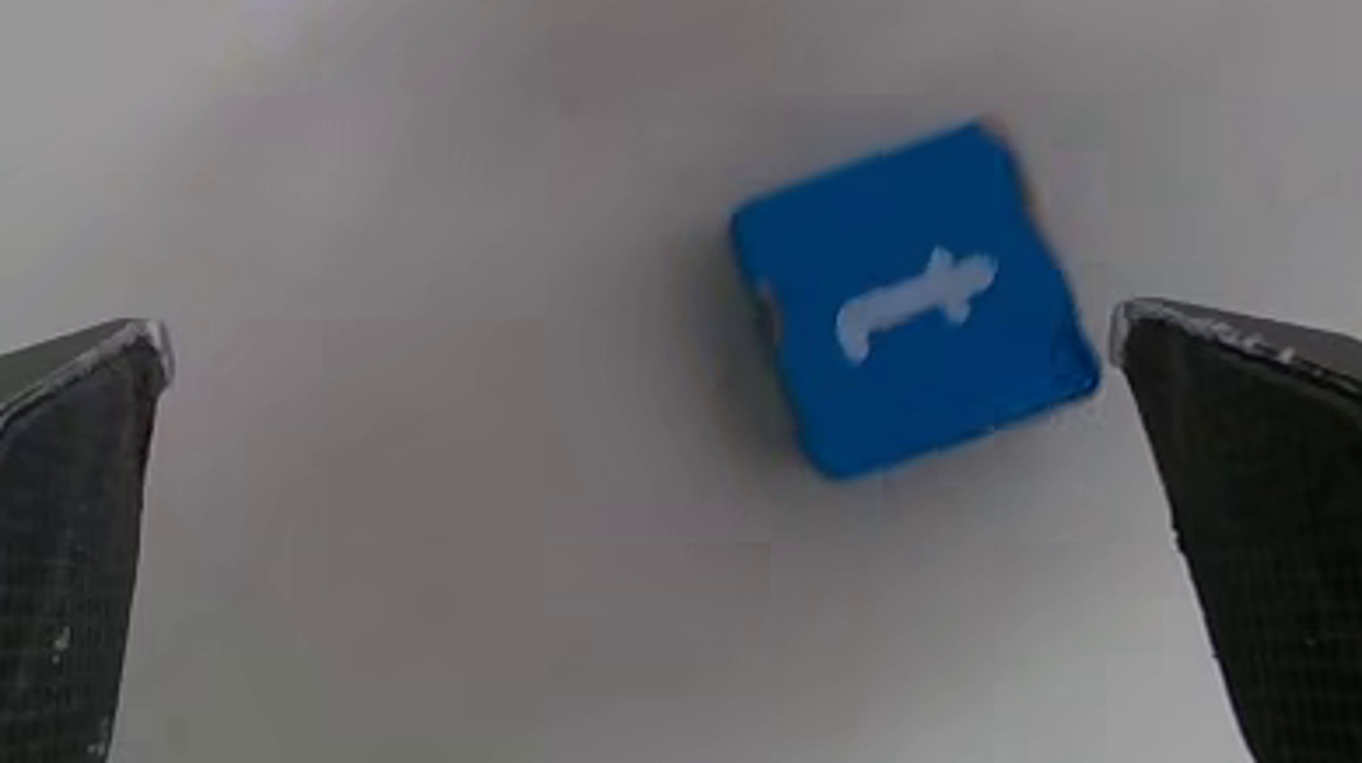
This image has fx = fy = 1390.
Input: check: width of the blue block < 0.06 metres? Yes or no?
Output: yes
